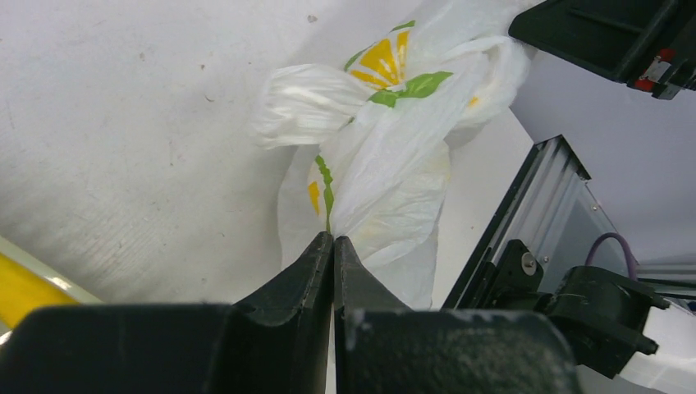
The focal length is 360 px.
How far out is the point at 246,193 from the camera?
0.307 meters

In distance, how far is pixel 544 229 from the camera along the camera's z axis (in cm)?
50.0

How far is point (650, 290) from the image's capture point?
0.308 meters

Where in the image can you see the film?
(361, 185)

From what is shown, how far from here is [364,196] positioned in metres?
0.143

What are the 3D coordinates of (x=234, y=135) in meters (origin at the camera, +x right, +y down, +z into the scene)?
(-0.098, -0.058, 0.310)

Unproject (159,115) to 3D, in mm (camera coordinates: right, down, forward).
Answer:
(-150, -69, 283)

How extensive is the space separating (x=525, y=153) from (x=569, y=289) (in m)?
0.239

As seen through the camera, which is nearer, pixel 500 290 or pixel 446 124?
pixel 446 124

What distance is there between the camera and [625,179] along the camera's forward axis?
53.7cm

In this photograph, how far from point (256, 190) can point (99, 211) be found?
11.6cm

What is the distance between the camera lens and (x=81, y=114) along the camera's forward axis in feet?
0.845

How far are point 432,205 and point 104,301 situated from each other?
0.234 metres

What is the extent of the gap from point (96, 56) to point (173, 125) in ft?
0.240

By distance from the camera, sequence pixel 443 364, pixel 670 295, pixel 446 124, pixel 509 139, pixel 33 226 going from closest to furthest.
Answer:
pixel 443 364 < pixel 446 124 < pixel 33 226 < pixel 509 139 < pixel 670 295

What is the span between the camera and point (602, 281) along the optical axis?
0.319m

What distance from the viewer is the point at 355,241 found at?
0.152m

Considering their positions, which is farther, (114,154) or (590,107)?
(590,107)
